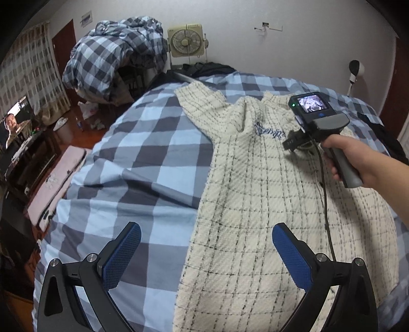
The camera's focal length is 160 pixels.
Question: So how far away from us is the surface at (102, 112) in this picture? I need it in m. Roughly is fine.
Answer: 1.8m

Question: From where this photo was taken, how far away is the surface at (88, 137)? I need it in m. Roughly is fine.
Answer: 1.4m

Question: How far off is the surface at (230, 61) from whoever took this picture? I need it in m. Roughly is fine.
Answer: 1.5m

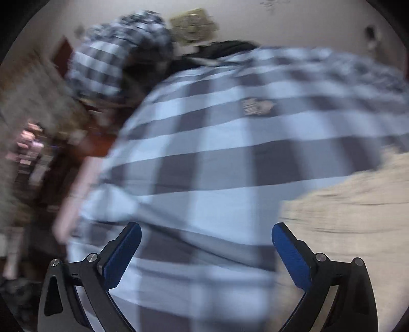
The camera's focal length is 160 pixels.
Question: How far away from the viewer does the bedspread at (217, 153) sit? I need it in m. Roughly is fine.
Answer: 0.3m

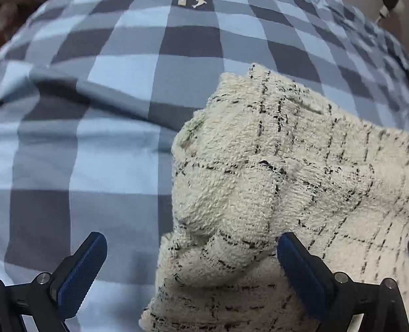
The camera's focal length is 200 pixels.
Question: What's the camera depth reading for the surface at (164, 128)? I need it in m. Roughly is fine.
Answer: 0.2m

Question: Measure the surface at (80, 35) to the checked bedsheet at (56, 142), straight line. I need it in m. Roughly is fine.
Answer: 0.2m

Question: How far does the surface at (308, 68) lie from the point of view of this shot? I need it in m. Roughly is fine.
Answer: 0.3m

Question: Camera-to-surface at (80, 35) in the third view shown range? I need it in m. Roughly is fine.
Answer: 0.2m

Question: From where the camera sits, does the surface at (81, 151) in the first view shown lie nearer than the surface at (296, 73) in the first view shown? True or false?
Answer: true

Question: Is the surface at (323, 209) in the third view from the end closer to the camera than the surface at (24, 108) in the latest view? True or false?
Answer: false

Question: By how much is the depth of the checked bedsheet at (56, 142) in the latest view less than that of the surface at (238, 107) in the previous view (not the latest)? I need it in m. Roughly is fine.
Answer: 0.2m

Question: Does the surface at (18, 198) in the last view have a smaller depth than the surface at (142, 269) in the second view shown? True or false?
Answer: true

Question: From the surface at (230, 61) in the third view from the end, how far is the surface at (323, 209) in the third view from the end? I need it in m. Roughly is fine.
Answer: 1.9m

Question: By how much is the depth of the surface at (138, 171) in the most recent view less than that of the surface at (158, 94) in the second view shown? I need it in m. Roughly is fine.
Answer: 0.4m

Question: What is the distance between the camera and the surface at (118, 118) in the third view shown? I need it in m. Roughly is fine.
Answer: 0.2m

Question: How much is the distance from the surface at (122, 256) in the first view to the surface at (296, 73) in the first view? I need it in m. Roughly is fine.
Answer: 2.3m

